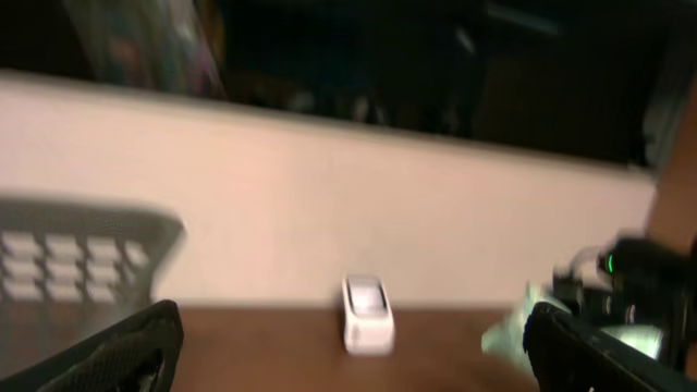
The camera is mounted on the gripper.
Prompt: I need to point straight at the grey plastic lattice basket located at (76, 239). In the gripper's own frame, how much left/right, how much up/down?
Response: left 28.6 centimeters, then down 12.9 centimeters

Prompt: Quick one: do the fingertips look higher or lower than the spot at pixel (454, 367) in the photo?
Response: higher

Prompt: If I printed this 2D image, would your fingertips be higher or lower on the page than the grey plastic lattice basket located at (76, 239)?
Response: lower

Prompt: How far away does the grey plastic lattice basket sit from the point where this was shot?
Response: 36.6 centimeters

